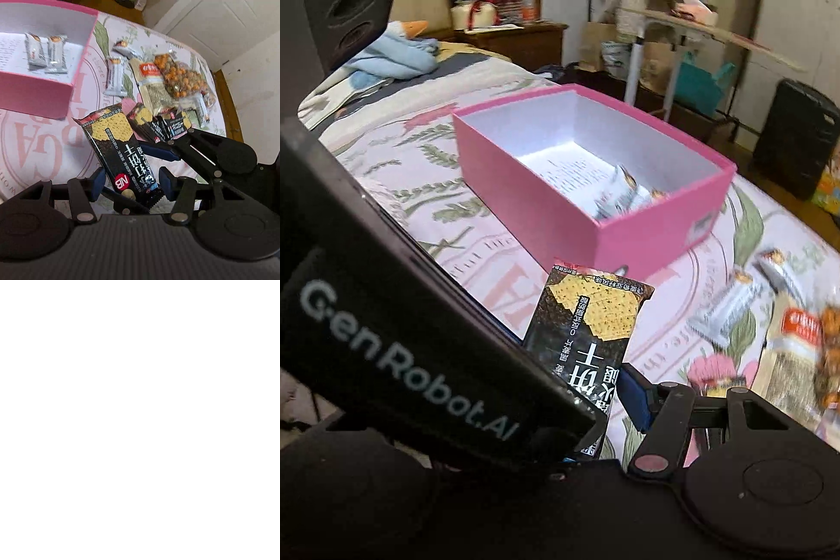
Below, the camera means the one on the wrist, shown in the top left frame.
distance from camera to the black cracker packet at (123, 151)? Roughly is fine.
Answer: 17cm
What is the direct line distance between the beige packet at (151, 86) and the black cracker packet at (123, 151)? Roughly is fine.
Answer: 23cm
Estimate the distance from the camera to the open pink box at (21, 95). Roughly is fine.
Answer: 17cm
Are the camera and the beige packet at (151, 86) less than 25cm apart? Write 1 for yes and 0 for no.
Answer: 0
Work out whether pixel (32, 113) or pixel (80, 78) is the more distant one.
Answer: Pixel (80, 78)
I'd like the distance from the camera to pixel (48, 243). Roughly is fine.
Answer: 4cm
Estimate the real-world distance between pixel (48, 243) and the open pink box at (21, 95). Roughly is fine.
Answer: 21cm
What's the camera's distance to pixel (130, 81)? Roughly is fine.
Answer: 35cm
